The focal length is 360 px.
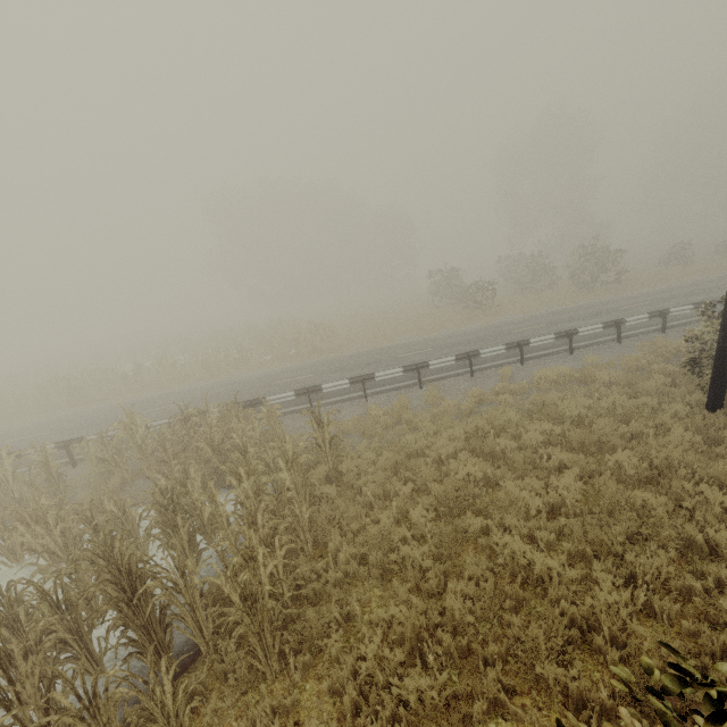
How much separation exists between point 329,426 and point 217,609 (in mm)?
4165

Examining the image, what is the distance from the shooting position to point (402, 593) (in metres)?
5.16

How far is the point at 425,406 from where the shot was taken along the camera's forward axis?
38.7ft

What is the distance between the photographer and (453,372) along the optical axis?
1406cm

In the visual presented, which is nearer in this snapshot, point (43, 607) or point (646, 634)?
point (646, 634)

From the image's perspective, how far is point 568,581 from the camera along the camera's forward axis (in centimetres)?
508

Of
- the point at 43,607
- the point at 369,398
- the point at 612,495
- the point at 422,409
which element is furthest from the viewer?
the point at 369,398

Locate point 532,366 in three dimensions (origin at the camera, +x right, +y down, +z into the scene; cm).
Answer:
(628, 11, 1353)

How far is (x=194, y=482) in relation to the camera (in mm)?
7414

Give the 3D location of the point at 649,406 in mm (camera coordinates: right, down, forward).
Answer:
(6883, 1026, 8758)

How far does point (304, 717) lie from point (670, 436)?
7.86 meters

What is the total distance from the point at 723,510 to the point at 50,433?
70.6 ft

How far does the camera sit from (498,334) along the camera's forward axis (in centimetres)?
1792

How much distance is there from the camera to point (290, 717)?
13.9 feet

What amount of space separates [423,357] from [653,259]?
32.5 metres

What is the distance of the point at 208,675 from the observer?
4895 mm

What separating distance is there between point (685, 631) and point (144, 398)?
21.2 metres

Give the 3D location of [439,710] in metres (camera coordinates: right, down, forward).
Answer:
(0.83, 3.83, 4.01)

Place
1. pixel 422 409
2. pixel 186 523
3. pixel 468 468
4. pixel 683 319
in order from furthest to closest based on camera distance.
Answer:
pixel 683 319
pixel 422 409
pixel 468 468
pixel 186 523

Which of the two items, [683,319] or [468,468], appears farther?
[683,319]

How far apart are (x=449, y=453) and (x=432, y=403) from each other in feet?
10.9

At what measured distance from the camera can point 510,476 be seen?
7.27 meters

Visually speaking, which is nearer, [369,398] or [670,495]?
[670,495]
